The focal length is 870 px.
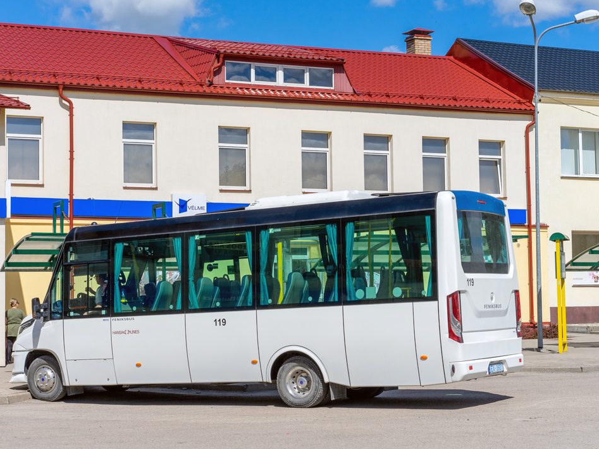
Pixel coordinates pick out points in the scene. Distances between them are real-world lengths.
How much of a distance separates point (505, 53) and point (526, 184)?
690 cm

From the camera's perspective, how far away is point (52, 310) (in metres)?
14.1

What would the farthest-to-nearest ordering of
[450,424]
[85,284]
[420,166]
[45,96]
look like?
1. [420,166]
2. [45,96]
3. [85,284]
4. [450,424]

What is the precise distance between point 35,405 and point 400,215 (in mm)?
6639

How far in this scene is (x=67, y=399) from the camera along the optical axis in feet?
47.4

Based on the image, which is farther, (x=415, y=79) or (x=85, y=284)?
(x=415, y=79)

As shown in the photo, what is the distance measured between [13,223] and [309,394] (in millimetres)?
12713

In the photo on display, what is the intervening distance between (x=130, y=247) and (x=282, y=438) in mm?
5294

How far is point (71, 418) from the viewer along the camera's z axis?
11.7 metres

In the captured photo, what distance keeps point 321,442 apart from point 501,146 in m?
20.6

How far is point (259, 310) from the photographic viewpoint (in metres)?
12.2

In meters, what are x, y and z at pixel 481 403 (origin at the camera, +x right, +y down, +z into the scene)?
(2.45, 2.42, 11.72)

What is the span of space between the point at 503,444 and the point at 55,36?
22.0 meters

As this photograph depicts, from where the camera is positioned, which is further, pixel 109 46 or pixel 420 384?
pixel 109 46

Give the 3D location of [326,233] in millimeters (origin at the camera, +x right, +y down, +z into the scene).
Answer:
(370, 116, 11833)

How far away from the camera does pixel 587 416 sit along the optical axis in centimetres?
1001

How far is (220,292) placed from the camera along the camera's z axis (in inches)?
498

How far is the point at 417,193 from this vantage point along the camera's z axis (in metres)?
11.3

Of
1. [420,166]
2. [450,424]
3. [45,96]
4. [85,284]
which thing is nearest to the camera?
[450,424]

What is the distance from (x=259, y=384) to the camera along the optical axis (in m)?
16.0

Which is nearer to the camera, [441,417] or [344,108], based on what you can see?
[441,417]

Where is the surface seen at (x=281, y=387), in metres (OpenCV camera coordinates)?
(-0.26, 2.29, 12.18)

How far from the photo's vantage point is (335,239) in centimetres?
1171
